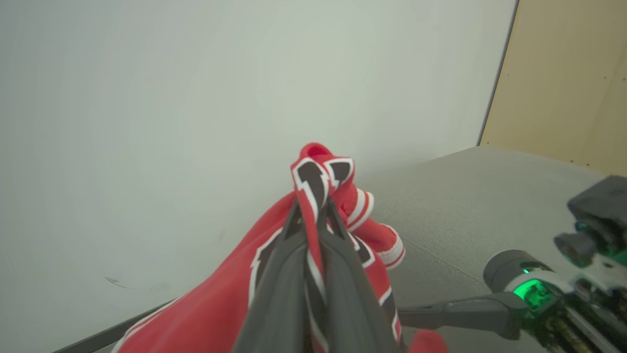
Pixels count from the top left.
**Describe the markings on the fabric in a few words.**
White and black stripes on red

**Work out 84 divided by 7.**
It is 12

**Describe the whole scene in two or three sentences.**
A dark gripper is pinching a bunched-up piece of red fabric with white and black trim. Part of another robot arm with a glowing green light is visible at the right. Behind them are a grey surface, a plain pale wall and a tan panel.

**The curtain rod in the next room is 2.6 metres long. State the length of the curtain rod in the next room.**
2.6 metres

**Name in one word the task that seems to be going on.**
Lifting

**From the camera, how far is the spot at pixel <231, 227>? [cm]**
The camera is 74.1 centimetres from the spot at pixel <231, 227>.

